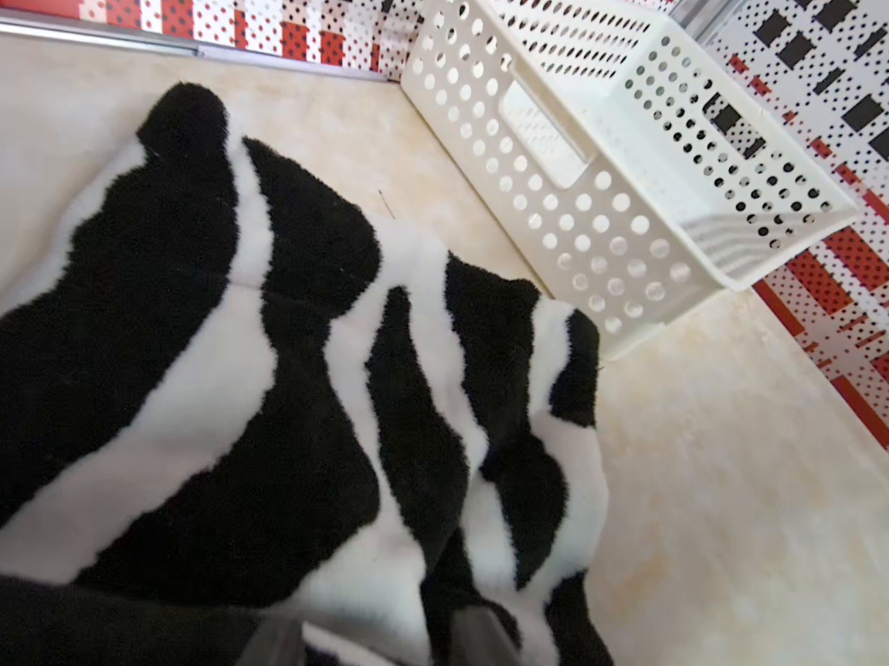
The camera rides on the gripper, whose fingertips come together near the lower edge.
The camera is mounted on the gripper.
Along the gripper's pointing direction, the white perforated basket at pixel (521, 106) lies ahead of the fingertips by twenty-six centimetres.
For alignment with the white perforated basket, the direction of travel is right.
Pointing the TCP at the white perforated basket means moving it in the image up.
